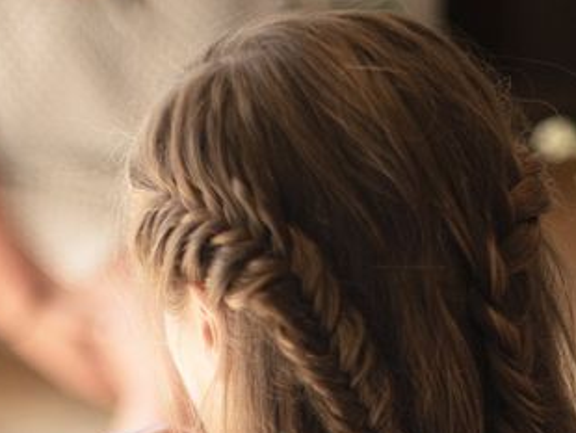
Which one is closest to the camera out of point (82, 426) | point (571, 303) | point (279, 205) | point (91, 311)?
point (279, 205)

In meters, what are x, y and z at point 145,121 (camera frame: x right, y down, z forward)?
(-0.06, -0.04, 0.71)

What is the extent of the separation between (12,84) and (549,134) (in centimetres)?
68

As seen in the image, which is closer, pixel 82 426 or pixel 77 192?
pixel 77 192

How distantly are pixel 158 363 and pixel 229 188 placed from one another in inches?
7.3

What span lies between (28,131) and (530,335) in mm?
1109

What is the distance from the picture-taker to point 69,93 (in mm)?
1741

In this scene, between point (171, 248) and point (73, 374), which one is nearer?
point (171, 248)

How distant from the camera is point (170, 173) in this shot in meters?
0.68

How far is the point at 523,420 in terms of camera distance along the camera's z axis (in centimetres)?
71

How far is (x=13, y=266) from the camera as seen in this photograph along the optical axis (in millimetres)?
1688

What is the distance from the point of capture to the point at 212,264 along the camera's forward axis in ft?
2.15

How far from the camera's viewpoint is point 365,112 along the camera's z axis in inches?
26.4

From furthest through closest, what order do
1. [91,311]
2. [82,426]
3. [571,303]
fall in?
[82,426]
[91,311]
[571,303]

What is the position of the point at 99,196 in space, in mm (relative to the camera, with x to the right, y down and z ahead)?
(-208, -22, 1782)

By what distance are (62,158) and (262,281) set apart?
3.78ft

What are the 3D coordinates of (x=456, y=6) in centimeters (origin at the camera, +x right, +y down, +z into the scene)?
(31, -39, 296)

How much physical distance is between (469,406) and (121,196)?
0.21m

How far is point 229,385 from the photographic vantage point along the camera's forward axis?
0.69m

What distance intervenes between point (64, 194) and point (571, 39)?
146cm

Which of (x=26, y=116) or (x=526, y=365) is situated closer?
(x=526, y=365)

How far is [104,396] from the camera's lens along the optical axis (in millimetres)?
1783

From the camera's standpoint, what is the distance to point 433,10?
2892 mm
